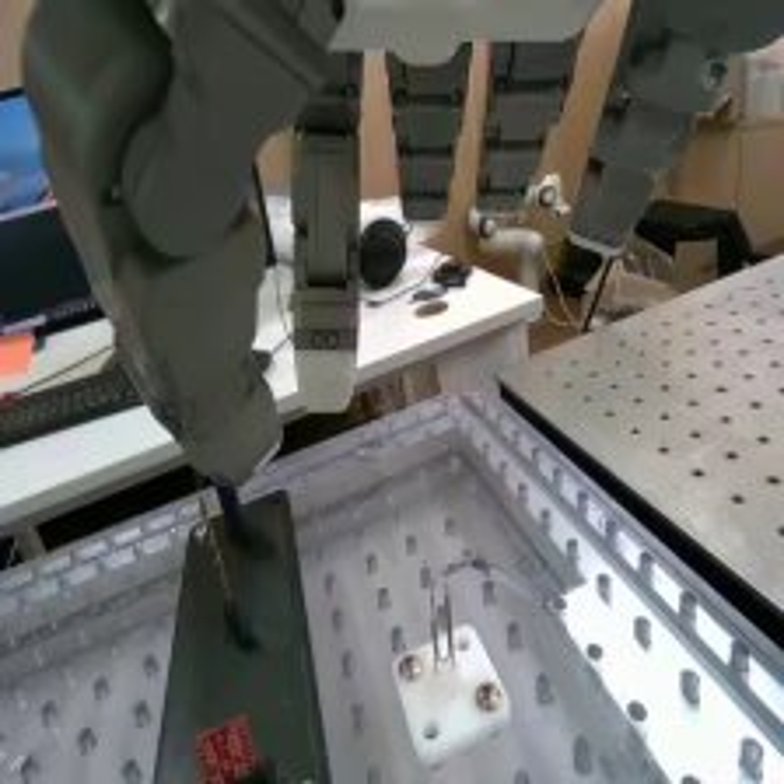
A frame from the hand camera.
- Please tell me the depth of the paper clip near (449, 628) as seen from the camera. [inches]
- about 8.4 inches
- I need the width of the white block near (439, 715). [inches]
- about 1.6 inches
- What depth would a depth sensor at the camera report for the white block near (439, 715), in inches?
- about 7.4 inches
